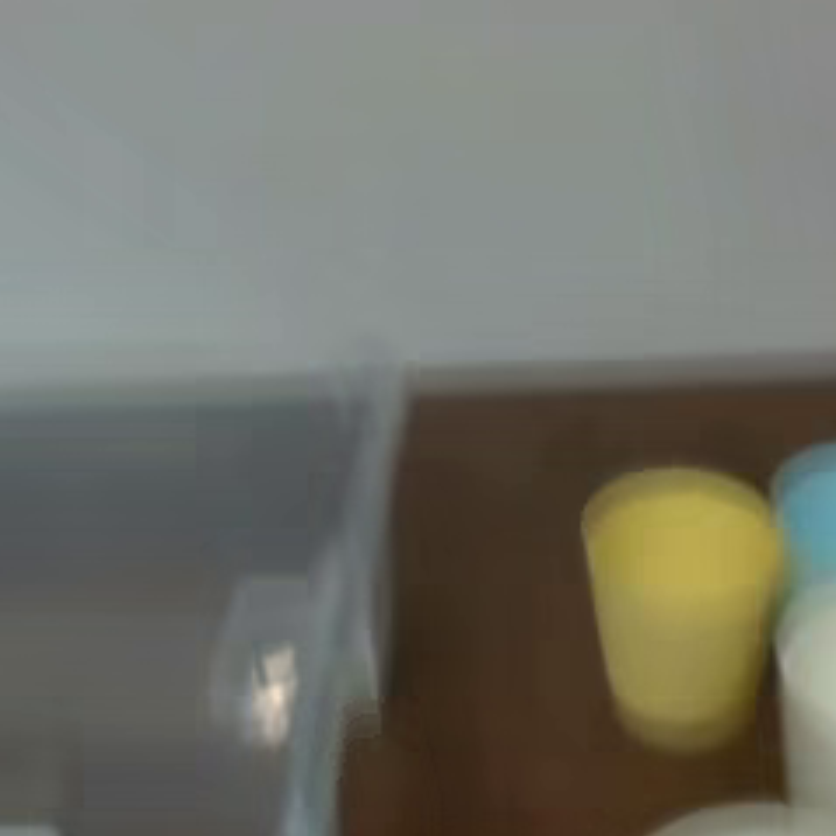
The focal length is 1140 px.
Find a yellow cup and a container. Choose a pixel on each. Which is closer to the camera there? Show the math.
Yellow cup: at (680, 529), depth ≈ 46.3 cm
Container: at (36, 582), depth ≈ 54.5 cm
Depths: 46.3 < 54.5
Closer to the camera: yellow cup
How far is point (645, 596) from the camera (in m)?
0.413
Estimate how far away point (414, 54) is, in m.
0.574
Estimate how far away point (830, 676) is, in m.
0.405
